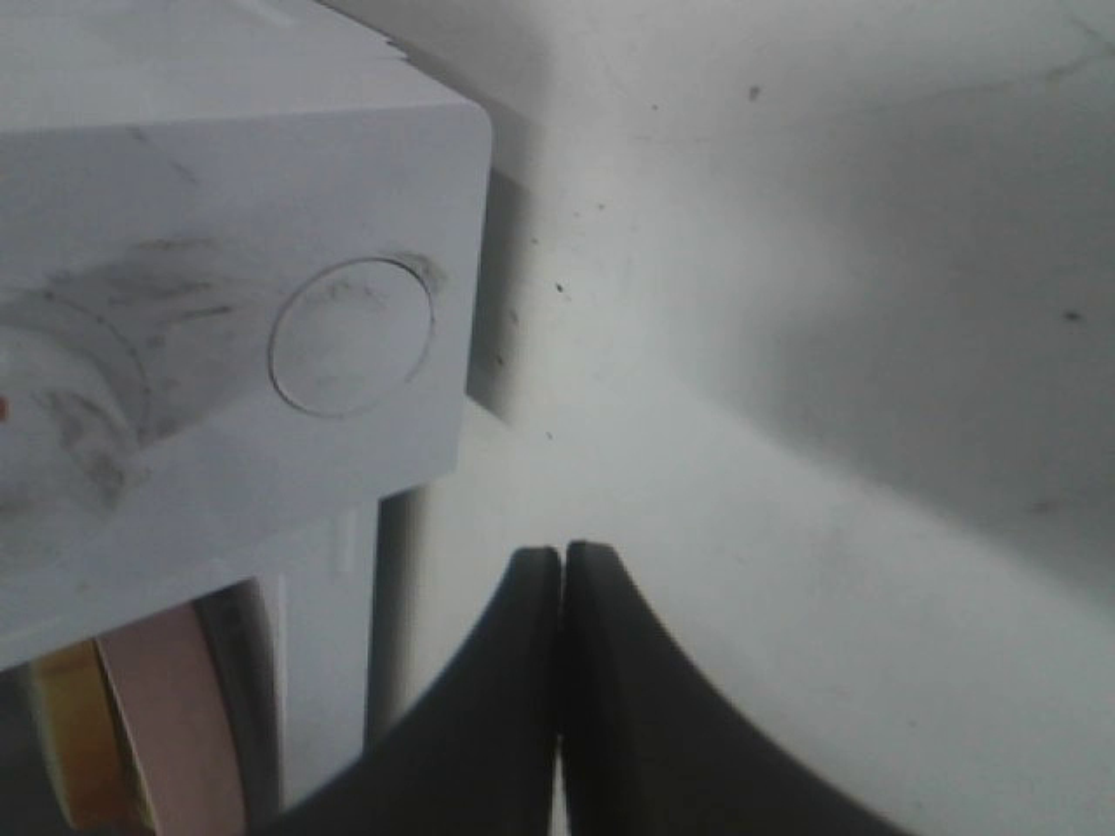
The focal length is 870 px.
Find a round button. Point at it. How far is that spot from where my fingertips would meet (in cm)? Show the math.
Where the fingertips would meet: pixel (558, 611), depth ≈ 12.0 cm
Round button: pixel (351, 338), depth ≈ 17.1 cm
Ahead = object depth - fingertip depth = 17.1 - 12.0 = 5.1 cm
Right of the fingertips ≈ -4.1 cm
Down from the fingertips ≈ -4.0 cm
Total distance = sqrt(ahead^2 + right^2 + down^2) = sqrt(5.1^2 + (-4.1)^2 + (-4.0)^2) = 7.7 cm
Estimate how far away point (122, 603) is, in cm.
16.9
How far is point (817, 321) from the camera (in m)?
0.143
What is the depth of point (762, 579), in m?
0.166
